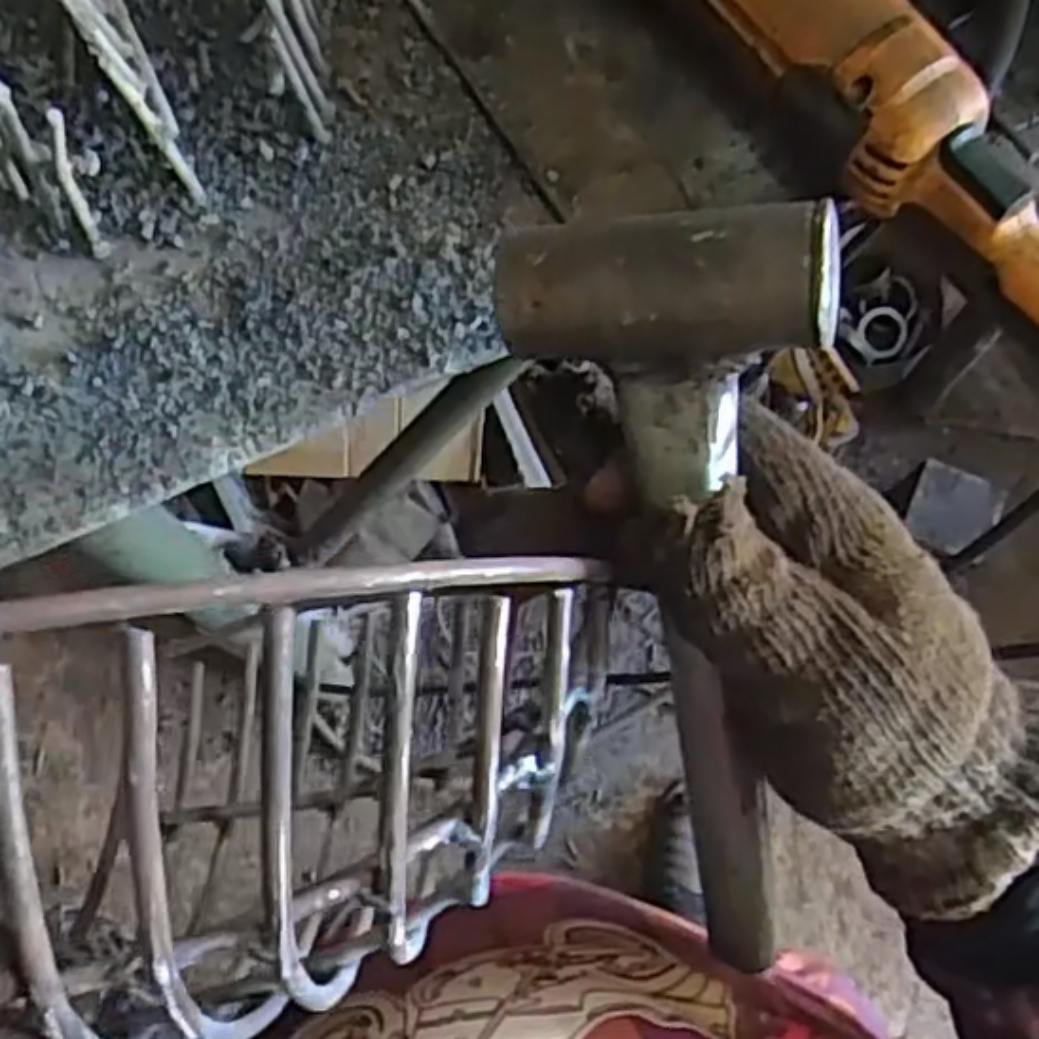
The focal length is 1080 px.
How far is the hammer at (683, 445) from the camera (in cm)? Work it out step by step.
Edges: (736, 205), (736, 966)
Real span across the view ≈ 19.9 cm
Apparent span = 966 - 205 = 761 px
Distance from the camera = focal length * real span / apparent span = 1080 * 19.9 / 761 = 28.2 cm
